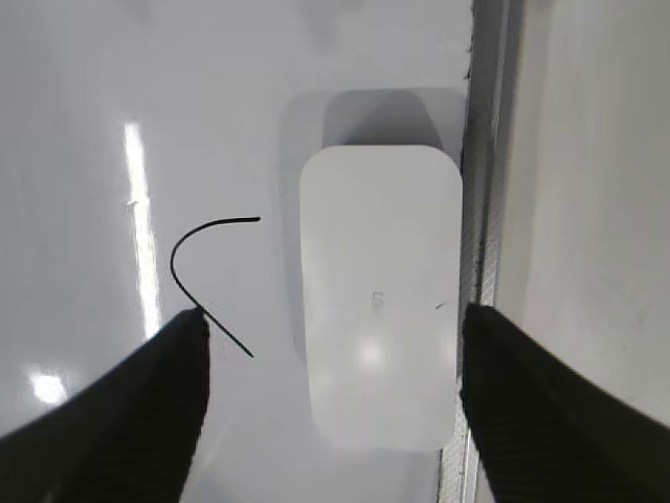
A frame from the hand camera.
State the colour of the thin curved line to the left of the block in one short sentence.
The thin curved line is black.
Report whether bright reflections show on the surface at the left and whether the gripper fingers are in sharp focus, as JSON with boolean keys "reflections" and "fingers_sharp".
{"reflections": true, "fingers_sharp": false}
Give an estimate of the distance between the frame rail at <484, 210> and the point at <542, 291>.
About 45 mm apart.
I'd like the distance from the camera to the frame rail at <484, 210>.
That's 210 mm.
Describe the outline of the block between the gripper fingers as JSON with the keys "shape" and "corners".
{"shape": "rectangle", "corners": "rounded"}
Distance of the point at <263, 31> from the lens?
The depth is 208 mm.
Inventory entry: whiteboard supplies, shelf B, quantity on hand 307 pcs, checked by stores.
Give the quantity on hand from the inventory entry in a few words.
307 pcs
